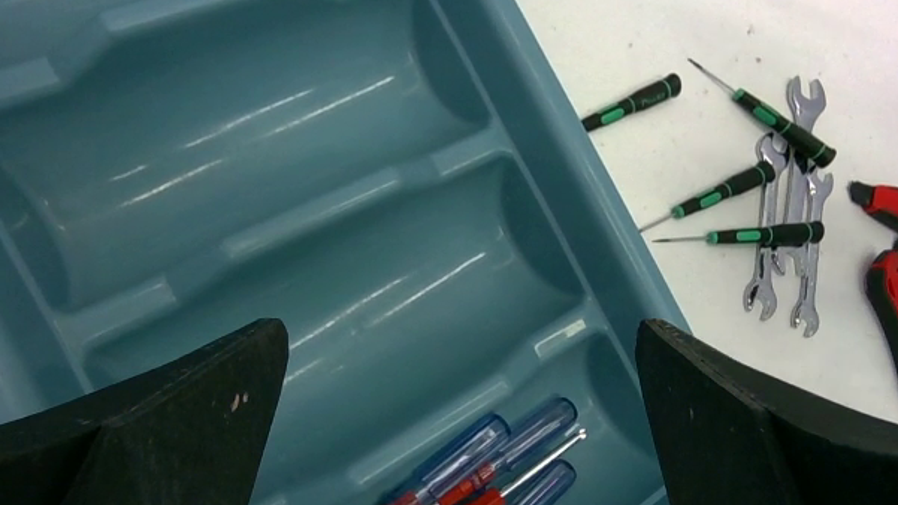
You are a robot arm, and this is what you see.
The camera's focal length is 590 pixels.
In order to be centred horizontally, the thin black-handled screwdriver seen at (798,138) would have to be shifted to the left.
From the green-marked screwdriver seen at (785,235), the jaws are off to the left as seen in the photo.
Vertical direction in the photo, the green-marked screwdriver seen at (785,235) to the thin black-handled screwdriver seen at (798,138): up.
